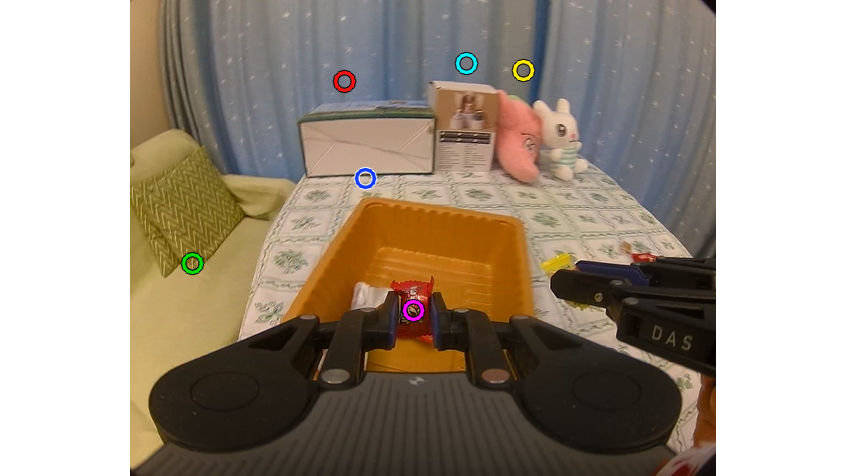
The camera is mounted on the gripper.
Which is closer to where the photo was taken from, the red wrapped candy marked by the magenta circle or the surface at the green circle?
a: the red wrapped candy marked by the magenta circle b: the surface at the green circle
a: the red wrapped candy marked by the magenta circle

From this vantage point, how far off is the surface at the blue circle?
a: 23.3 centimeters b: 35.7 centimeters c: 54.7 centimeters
c: 54.7 centimeters

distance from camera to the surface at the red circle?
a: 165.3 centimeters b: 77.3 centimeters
b: 77.3 centimeters

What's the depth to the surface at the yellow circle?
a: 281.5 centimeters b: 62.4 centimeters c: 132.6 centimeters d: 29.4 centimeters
b: 62.4 centimeters

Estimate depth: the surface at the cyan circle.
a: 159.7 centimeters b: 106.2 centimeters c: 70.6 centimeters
c: 70.6 centimeters

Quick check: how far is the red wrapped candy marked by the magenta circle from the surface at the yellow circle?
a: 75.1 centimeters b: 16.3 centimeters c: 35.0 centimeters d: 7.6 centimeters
a: 75.1 centimeters

